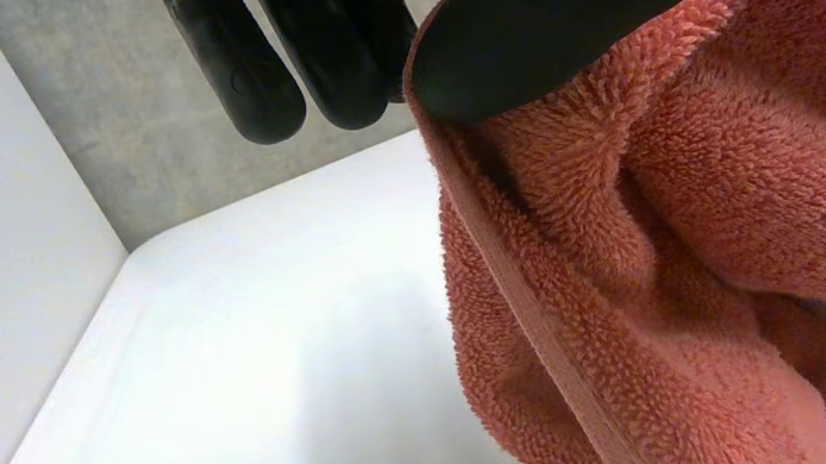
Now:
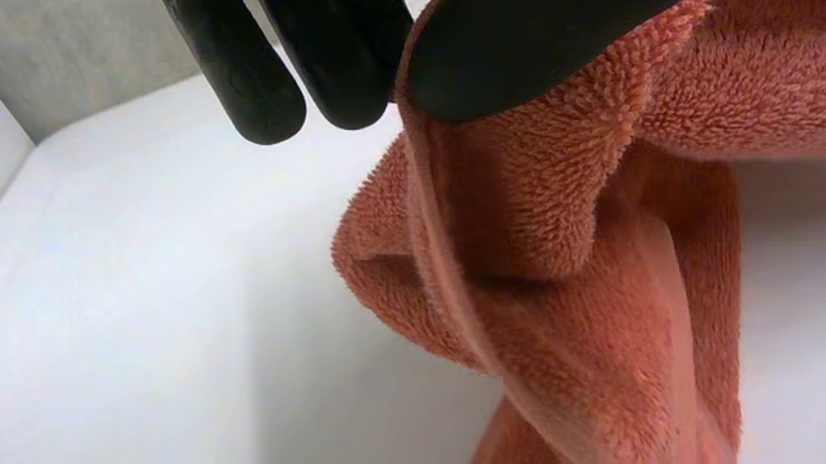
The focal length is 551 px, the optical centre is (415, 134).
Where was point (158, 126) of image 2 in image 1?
[241, 238]
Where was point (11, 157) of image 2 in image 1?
[107, 267]
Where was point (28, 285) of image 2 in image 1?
[123, 405]
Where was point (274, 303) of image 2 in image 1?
[360, 443]
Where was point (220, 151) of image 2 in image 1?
[300, 268]
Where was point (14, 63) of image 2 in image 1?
[116, 177]
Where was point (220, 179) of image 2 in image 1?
[301, 299]
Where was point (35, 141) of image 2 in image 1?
[129, 250]
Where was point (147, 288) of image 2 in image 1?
[235, 416]
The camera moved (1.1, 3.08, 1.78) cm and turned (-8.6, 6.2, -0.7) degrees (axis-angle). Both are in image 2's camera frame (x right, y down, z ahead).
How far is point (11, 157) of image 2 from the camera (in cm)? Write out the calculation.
Same point in image 1: (107, 267)
Lens distortion: small
Without the rotation = (107, 267) rotated by (8.6, -6.2, 0.7) degrees = (31, 184)
Shift in y = 184 − 157 = 27 px
Pixels from centre = 184 − 134 = 50 px
Depth = (focal length × move down − pixels from centre × move ahead) ÷ shift = (551 × 3.08 − 50 × 1.78) ÷ 27 = (1697.08 − 89) ÷ 27 = 1608.08 ÷ 27 = 59.6 cm
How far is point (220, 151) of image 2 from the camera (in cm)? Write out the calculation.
Same point in image 1: (300, 268)
Lens distortion: small
Without the rotation = (300, 268) rotated by (8.6, -6.2, 0.7) degrees = (239, 184)
Shift in y = 184 − 151 = 33 px
Pixels from centre = 184 − 134 = 50 px
Depth = (focal length × move down − pixels from centre × move ahead) ÷ shift = (551 × 3.08 − 50 × 1.78) ÷ 33 = (1697.08 − 89) ÷ 33 = 1608.08 ÷ 33 = 48.7 cm
